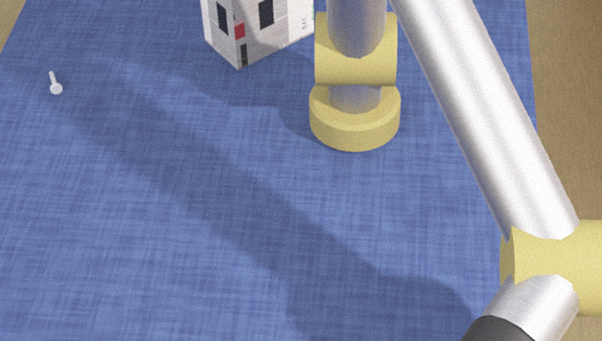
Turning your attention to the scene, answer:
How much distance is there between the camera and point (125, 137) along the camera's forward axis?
37.81 inches

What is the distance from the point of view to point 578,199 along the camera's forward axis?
178.7 centimetres

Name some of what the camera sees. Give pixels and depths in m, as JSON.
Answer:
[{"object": "bolt", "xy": [55, 85], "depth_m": 0.999}]

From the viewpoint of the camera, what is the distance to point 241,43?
1004 millimetres

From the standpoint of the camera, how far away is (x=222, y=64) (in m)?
1.03

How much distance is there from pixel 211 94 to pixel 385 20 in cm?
21.6

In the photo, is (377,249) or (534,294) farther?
(377,249)

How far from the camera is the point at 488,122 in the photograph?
0.66 m

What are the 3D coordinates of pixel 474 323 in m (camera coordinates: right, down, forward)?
(0.112, 0.099, 0.638)

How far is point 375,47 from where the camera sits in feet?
2.84

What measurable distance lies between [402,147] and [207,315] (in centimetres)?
25.9

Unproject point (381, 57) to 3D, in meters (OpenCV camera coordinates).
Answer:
(0.071, -0.099, 0.867)

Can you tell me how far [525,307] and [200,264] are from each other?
31.7 centimetres

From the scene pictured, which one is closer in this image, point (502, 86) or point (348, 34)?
point (502, 86)

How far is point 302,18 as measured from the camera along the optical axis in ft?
3.41

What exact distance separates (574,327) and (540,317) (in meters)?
1.02

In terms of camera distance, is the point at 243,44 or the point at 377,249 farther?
the point at 243,44

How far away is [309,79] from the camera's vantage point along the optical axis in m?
1.01
